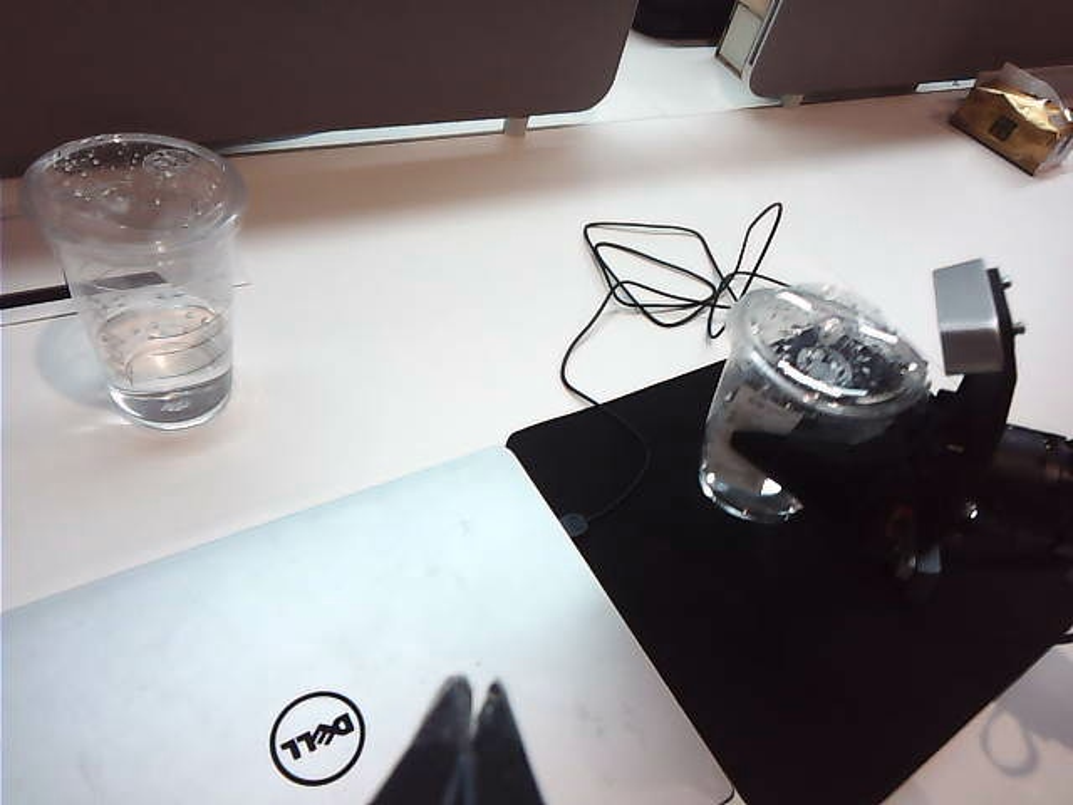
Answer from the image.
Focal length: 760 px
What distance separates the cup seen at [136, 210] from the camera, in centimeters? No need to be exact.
The camera is 35 cm from the cup seen at [136, 210].
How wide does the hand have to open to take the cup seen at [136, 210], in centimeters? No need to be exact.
It's about 8 cm across.
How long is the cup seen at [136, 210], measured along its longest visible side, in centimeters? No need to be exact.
Maybe 16 cm.
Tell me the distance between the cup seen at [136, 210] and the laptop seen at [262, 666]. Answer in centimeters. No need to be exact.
Somewhere around 22 cm.
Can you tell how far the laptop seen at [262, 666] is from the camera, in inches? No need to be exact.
I'd say 14 in.
